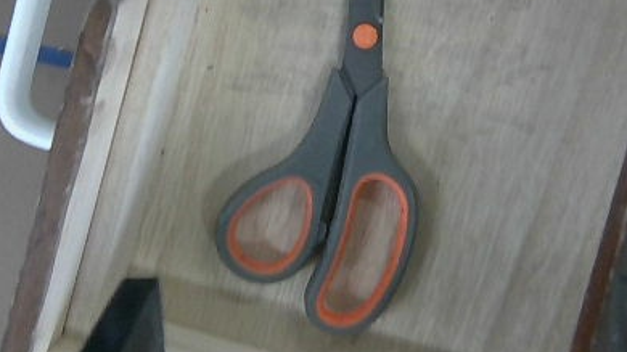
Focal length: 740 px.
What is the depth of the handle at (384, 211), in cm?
28.3
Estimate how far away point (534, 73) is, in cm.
28.6
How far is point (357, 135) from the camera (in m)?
0.278
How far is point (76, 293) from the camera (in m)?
0.258
